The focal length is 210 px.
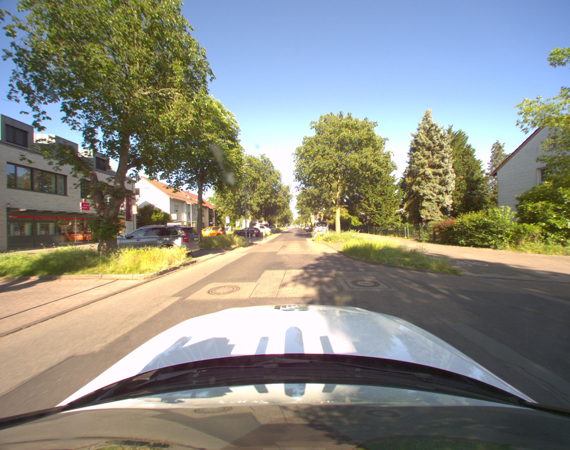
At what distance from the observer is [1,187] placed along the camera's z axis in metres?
14.6

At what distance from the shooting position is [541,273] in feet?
20.3

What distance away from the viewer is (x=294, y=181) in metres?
22.4

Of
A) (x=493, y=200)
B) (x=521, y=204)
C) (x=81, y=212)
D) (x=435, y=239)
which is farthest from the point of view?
(x=493, y=200)

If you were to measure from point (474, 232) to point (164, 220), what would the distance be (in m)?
39.3

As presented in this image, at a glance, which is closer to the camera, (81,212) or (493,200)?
(81,212)

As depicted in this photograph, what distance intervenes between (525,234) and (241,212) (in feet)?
119

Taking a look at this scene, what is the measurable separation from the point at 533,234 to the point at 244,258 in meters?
13.0

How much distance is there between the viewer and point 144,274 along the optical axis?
22.4ft

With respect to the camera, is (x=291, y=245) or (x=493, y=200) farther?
(x=493, y=200)

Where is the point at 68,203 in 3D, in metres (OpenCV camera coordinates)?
(-19.79, -1.83, 19.16)

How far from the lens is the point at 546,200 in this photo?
955cm

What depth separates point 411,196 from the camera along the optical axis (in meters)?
30.1

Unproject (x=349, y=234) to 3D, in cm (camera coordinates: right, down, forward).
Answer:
(525, 97, 1860)

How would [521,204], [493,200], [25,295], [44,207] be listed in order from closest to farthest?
[25,295] → [521,204] → [44,207] → [493,200]

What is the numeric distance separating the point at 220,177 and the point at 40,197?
1447 centimetres

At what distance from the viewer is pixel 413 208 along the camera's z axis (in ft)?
99.2

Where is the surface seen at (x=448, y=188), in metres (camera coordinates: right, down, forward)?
(19.35, -4.17, 25.82)

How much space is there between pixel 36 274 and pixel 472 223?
715 inches

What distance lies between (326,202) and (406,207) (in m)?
12.7

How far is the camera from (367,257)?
30.5 ft

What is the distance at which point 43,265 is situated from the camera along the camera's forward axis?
7490 mm

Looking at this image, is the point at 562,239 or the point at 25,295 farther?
the point at 562,239
